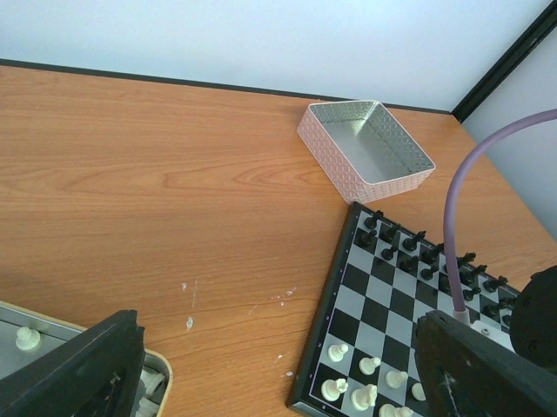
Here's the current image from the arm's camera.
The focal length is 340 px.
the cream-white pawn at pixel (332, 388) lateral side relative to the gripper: right
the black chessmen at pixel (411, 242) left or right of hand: right
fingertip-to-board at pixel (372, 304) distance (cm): 32.4
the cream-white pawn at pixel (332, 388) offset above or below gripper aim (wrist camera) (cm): down by 20.8
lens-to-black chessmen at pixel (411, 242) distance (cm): 46.0
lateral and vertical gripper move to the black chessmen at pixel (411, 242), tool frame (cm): right by 17.8; down by 16.2
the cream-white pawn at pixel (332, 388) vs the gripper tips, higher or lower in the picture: lower
